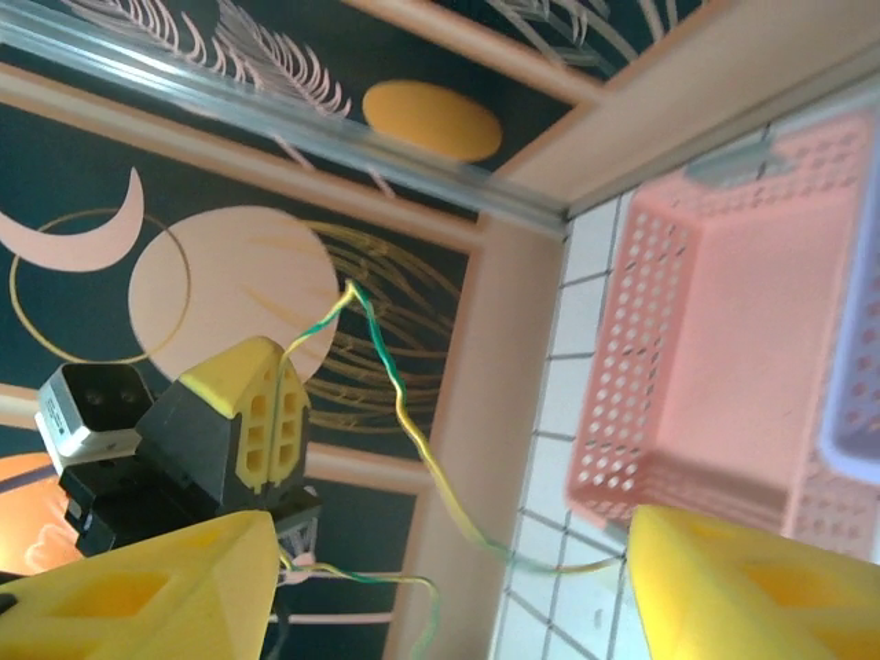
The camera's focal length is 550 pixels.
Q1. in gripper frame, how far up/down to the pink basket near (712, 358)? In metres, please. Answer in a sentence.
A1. You'd move 0.151 meters down.

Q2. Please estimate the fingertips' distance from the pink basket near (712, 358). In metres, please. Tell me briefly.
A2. Roughly 0.435 meters.

